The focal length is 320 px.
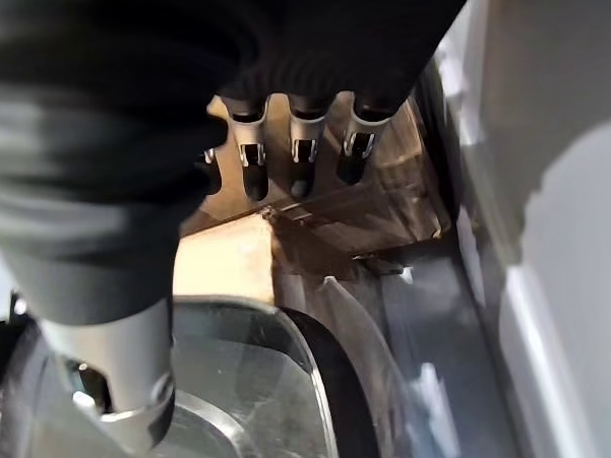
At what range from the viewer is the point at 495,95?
5.05 inches

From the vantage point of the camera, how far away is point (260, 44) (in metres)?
0.066

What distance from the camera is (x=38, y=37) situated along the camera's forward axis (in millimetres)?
36

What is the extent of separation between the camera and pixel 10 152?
0.135 ft

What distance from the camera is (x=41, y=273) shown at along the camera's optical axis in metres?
0.050

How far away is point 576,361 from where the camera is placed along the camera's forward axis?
0.110 meters

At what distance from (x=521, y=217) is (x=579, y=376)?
5.7cm

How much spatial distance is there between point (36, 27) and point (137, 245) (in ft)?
0.103

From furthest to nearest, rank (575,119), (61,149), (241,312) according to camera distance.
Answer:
(241,312), (575,119), (61,149)

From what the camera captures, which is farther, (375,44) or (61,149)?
(375,44)

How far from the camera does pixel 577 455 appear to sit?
0.114m

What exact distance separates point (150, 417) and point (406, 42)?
0.109 meters

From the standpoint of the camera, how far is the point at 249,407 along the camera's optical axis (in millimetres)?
139

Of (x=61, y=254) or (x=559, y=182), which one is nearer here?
(x=61, y=254)

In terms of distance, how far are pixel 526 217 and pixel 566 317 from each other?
0.120ft

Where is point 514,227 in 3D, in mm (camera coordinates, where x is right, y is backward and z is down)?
(85, -137, 0)

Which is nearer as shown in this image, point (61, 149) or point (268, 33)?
point (61, 149)

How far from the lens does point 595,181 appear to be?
0.082 meters

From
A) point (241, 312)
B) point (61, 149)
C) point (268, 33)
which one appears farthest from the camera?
point (241, 312)

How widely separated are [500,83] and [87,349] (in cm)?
14.9

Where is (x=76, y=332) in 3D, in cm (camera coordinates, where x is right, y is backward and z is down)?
(-4.3, -5.7, 2.0)

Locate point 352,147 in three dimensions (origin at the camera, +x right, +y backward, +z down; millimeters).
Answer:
(21, -153, -38)

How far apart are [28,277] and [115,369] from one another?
0.027 meters
